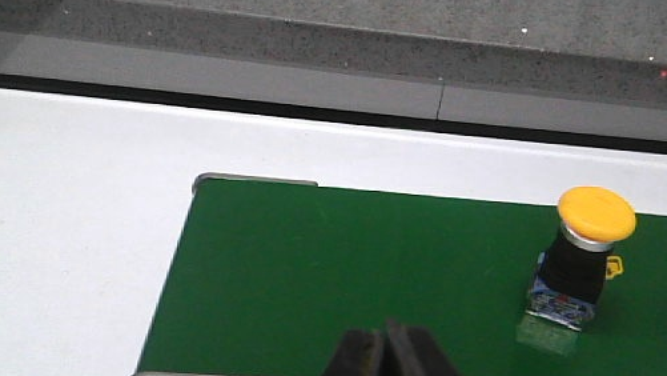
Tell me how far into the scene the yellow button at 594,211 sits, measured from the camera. Along the camera's viewing axis, the yellow button at 594,211 is 13.2 in out.
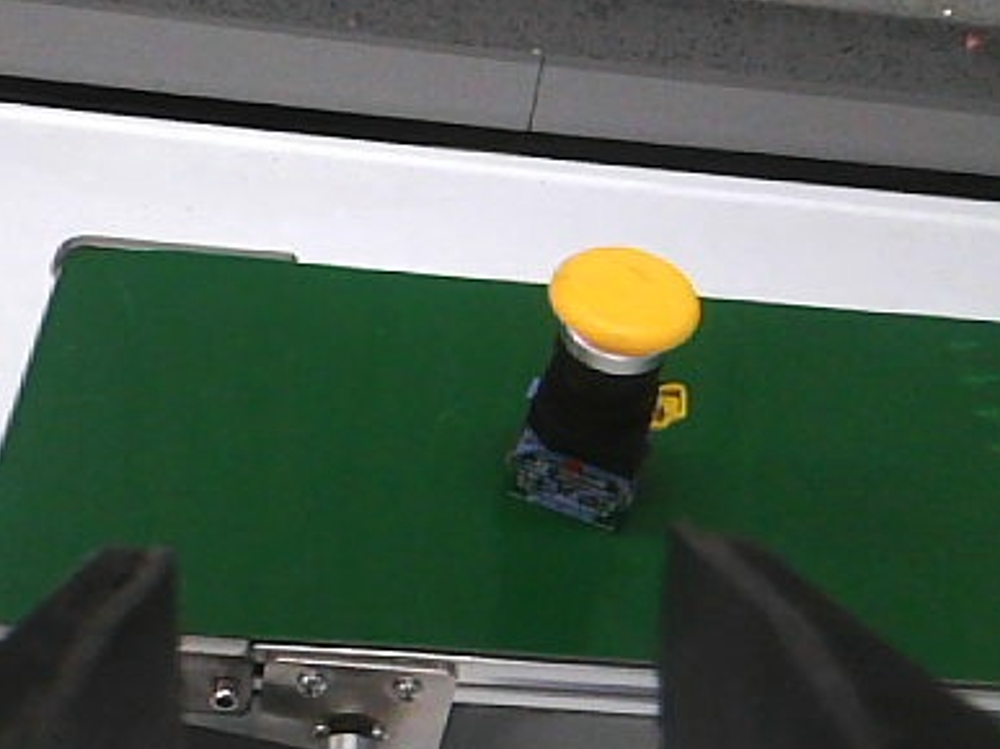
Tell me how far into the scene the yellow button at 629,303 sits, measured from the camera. Along the camera's viewing axis, the yellow button at 629,303 is 12.8 in out.
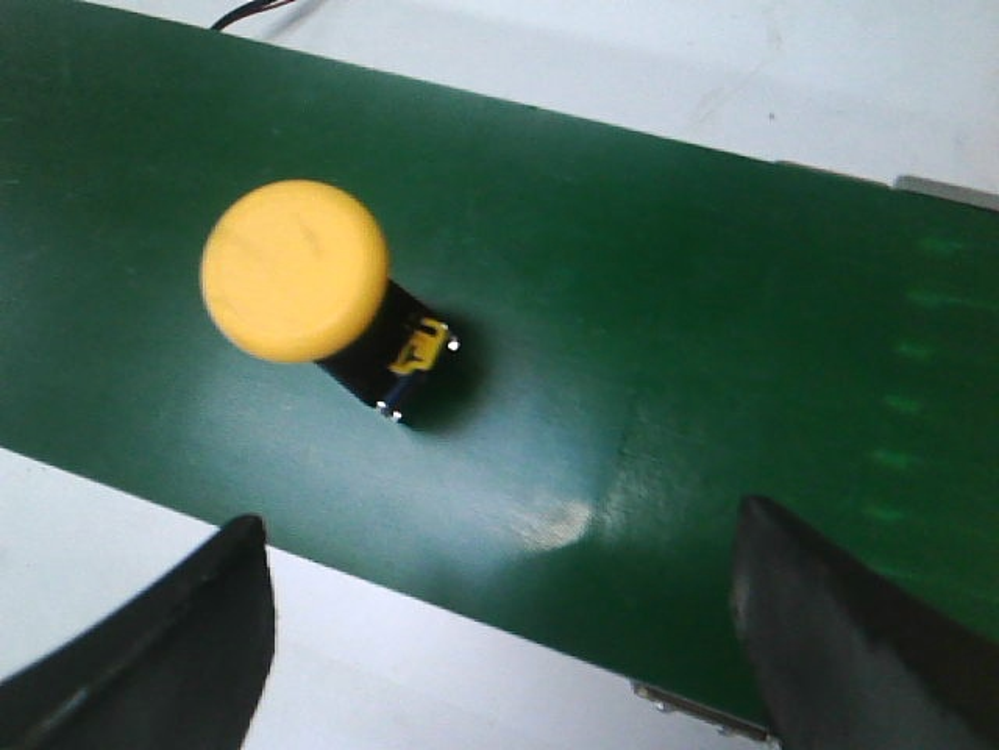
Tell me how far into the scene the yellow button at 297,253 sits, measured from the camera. Along the camera's viewing axis, the yellow button at 297,253 is 5.7 in out.
